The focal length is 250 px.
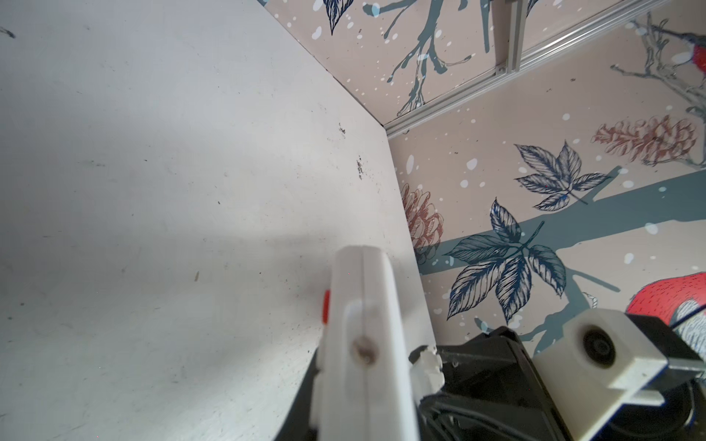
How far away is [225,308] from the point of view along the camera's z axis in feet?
0.77

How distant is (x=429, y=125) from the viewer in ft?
2.86

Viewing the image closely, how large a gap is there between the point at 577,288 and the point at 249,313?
0.78 meters

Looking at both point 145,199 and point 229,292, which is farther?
point 229,292

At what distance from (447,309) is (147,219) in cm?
80.3

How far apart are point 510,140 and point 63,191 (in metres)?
0.90

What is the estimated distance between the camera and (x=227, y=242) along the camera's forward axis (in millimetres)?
254

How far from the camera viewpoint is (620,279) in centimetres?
58.7

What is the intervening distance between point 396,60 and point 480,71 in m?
0.29

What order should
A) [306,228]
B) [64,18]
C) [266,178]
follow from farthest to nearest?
[306,228] → [266,178] → [64,18]

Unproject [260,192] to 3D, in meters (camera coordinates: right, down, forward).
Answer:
(-0.114, -0.026, 0.310)

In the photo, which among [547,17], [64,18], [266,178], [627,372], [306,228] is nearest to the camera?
[627,372]

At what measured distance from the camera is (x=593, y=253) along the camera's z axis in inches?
24.27

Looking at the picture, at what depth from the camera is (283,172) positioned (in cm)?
35.8

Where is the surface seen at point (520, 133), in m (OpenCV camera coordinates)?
(0.494, -0.223, 0.724)

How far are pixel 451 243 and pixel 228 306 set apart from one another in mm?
714

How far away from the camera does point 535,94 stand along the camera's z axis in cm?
71.5

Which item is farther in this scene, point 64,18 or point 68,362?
point 64,18

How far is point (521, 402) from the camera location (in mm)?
174

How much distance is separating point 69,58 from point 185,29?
131 mm

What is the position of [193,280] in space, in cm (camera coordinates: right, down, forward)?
(-13.8, 5.4, 21.7)

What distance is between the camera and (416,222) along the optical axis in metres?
0.87

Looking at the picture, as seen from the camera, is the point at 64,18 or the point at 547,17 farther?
the point at 547,17
